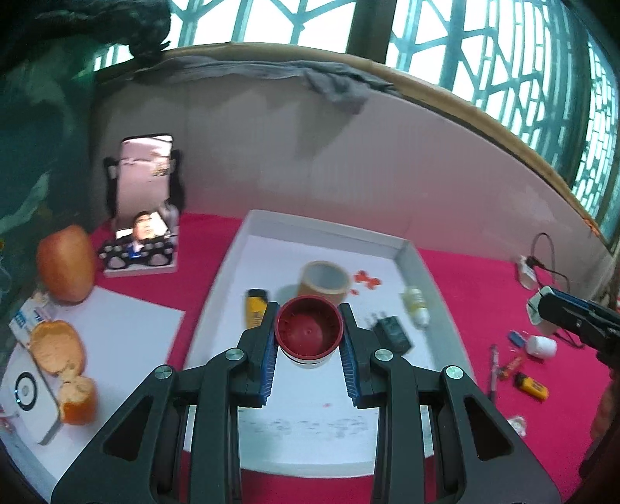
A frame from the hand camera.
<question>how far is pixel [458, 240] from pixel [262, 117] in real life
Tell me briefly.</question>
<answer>approx 43.7 centimeters</answer>
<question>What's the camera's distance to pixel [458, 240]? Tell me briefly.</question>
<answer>Roughly 43.0 centimeters from the viewpoint.</answer>
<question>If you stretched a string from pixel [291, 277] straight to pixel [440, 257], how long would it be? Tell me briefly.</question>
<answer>Close to 31.0 centimeters.</answer>
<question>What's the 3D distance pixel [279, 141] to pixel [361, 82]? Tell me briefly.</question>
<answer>Around 14.8 centimeters, point to point.</answer>
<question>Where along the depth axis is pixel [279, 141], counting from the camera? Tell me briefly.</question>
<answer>Close to 31.4 centimeters.</answer>
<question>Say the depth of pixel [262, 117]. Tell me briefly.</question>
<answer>Its depth is about 29.0 centimeters.</answer>
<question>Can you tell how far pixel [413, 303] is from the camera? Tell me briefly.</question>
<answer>The depth is 28.1 centimeters.</answer>
